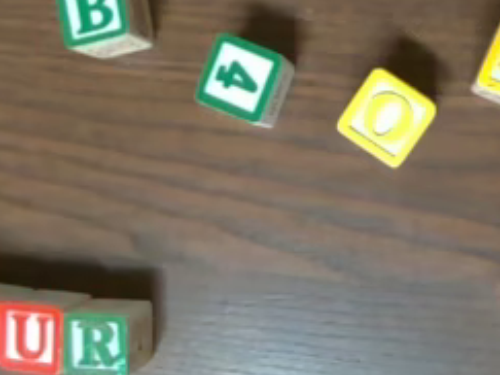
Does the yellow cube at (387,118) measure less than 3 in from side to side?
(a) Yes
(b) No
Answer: (a) Yes
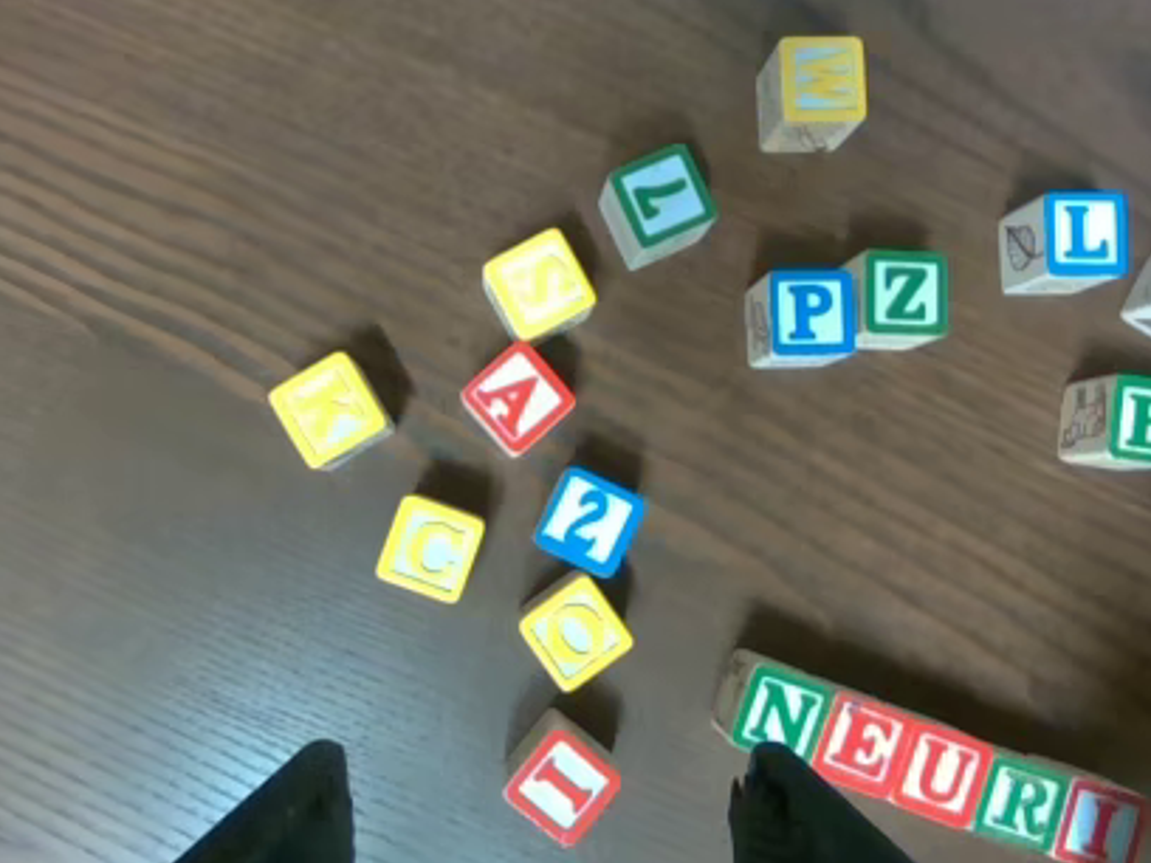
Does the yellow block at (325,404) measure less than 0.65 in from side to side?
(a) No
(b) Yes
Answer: (a) No
